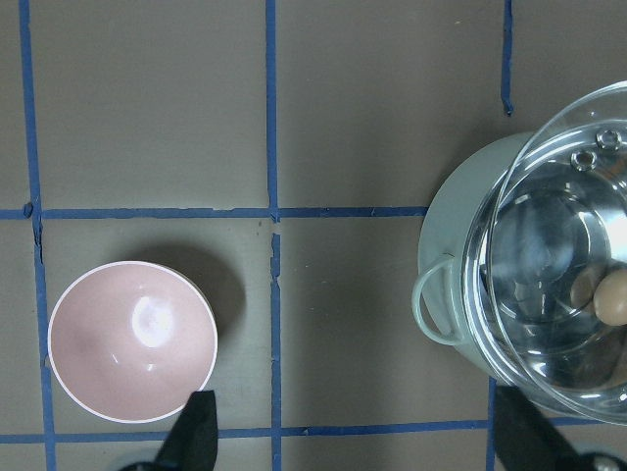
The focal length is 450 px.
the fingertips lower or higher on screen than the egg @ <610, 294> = lower
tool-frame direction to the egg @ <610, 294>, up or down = down
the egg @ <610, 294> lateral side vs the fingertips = right
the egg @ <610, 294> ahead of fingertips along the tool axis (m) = 0.274
